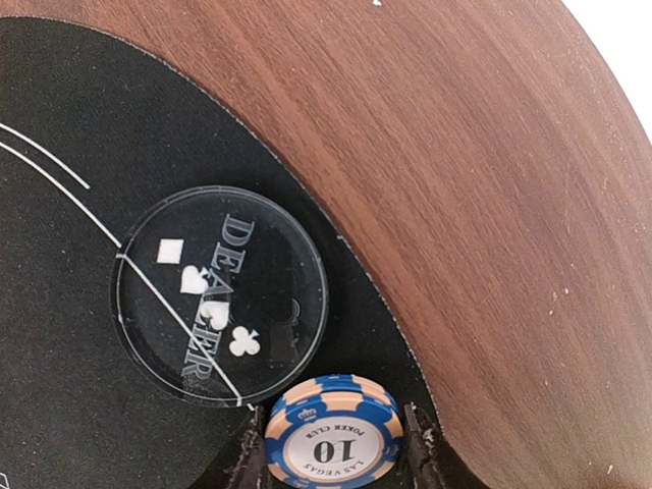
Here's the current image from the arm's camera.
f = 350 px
How far off is point (38,321) from whoever took this picture? A rough figure will do.
The distance between the lens and point (38,321) is 3 in.
What's the camera's distance to point (556,374)? A rough figure will do.
The picture puts point (556,374) at a depth of 5 in.
depth check: point (222,157) vs point (506,133), which is farther
Ranking point (222,157) and point (506,133) by depth, the farther comes out as point (506,133).
Based on this photo, what's the distance between point (462,128) and point (222,157)? A rough figure will do.
distance from point (462,128) to point (222,157) is roughly 3 in
